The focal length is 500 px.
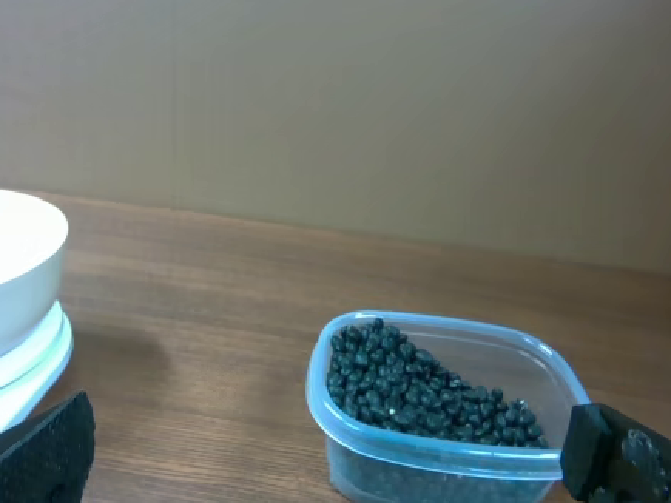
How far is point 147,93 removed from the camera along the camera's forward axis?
0.577 m

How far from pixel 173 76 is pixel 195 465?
1.419ft

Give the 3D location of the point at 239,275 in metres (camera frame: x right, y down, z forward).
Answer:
(-0.097, 0.024, 0.509)

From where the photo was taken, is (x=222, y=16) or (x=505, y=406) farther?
(x=222, y=16)

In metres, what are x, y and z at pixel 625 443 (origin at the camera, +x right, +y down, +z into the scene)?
(0.047, 0.031, 0.080)

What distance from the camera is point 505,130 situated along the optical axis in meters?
0.573

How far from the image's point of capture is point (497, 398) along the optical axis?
0.337 m

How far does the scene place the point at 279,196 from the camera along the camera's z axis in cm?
62.4

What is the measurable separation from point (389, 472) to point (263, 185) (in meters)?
0.425

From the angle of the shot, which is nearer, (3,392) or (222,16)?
(3,392)

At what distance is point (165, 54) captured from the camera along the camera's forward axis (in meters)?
0.557

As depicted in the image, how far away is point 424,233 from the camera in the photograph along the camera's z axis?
63.5cm

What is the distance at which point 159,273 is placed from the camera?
0.493 m

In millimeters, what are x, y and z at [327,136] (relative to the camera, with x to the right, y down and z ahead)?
(-9, -135, 587)

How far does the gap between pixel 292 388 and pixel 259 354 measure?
0.046m

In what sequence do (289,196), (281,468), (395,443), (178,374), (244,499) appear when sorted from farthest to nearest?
(289,196) → (178,374) → (281,468) → (244,499) → (395,443)

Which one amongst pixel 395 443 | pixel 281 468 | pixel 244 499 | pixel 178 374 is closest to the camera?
pixel 395 443

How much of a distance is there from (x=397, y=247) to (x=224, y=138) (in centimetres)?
24.6

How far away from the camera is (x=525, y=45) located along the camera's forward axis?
1.744 ft

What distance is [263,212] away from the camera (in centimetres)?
63.4

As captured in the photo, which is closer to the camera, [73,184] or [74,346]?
[74,346]

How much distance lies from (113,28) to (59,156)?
17.6 centimetres

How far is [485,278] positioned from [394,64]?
0.261 metres
